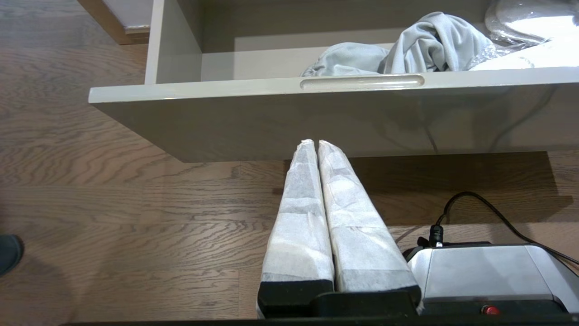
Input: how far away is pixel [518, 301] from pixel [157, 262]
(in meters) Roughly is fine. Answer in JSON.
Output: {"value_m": 0.87}
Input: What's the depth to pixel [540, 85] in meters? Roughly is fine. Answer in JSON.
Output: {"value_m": 0.29}
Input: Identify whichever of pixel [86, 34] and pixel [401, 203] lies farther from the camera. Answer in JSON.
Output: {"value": "pixel [86, 34]"}
